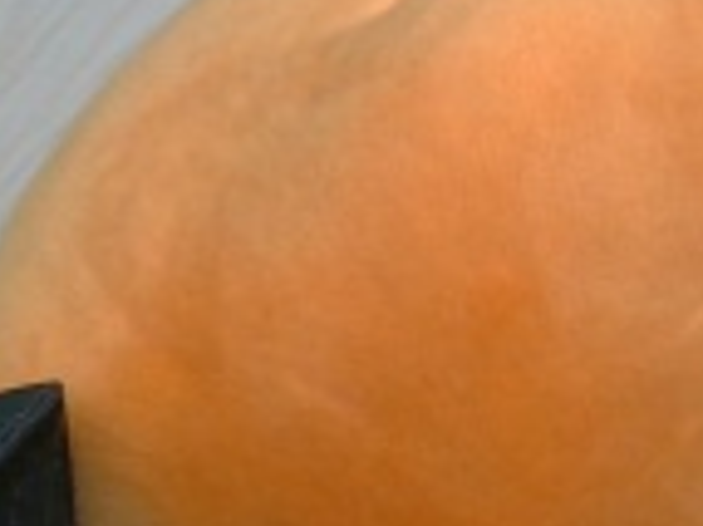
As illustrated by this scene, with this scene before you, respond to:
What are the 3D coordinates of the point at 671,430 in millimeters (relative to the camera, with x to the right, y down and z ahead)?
(25, 13, 82)

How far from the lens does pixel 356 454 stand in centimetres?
8.3

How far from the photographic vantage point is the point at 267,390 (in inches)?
3.37

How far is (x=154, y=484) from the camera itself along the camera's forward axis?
0.088 metres

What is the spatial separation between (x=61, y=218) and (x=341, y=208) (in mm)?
29

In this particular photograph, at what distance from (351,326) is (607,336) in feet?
0.066

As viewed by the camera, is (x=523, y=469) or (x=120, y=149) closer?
(x=523, y=469)

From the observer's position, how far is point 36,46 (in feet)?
0.985

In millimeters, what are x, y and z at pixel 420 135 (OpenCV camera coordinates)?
(6, -10, 87)

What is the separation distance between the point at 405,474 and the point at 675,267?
0.089ft

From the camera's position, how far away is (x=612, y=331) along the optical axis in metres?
0.082

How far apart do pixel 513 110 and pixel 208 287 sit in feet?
0.094

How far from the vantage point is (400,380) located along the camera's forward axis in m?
0.083

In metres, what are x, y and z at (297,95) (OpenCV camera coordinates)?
(-0.005, -0.014, 0.095)

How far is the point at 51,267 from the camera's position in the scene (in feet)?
0.323

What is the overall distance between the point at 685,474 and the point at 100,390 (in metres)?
0.049

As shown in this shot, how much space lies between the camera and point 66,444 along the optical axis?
91 millimetres

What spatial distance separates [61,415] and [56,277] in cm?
1.3

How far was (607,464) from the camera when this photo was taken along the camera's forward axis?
81 millimetres
